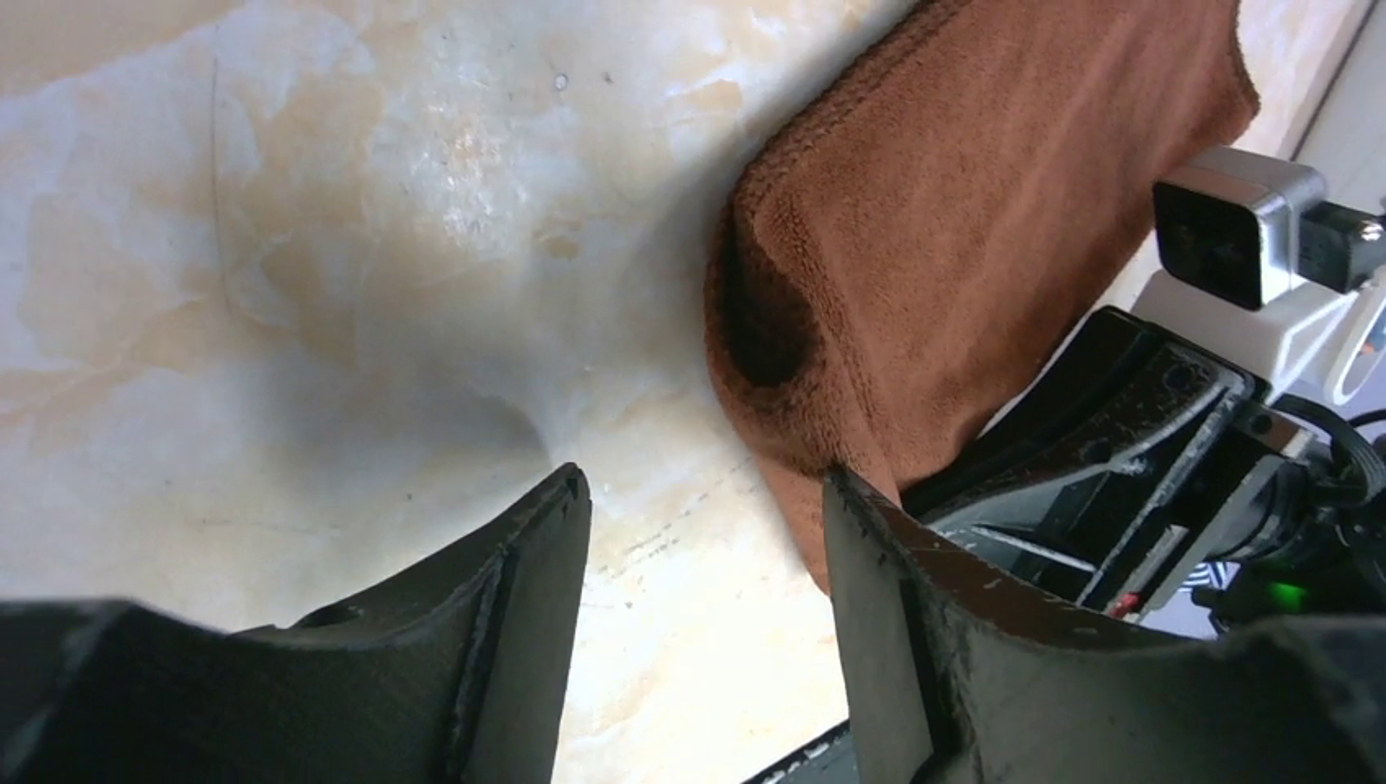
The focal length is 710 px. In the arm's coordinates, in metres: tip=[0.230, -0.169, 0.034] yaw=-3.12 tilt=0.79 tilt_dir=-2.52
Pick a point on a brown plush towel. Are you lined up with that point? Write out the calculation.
Brown plush towel: pixel (935, 221)
Spot straight below the gripper: (633, 435)
Gap right in the image ≈ 0.091 m
Gap up in the image ≈ 0.041 m
Image right, in the arm's axes = (cos(yaw), sin(yaw)) = (cos(-3.12), sin(-3.12)) = (-1.000, -0.022)
Image up, in the arm's axes = (-sin(yaw), cos(yaw)) = (0.022, -1.000)
Move = gap right · image right + gap up · image up = 0.091 · (-1.000, -0.022) + 0.041 · (0.022, -1.000) = (-0.090, -0.043) m
New position = tip + move = (0.230, -0.169) + (-0.090, -0.043) = (0.140, -0.212) m
Length of the move = √((-0.090)² + (-0.043)²) = 0.100 m
Lined up (within 0.02 m)? 0.100 ≥ 0.02, so no
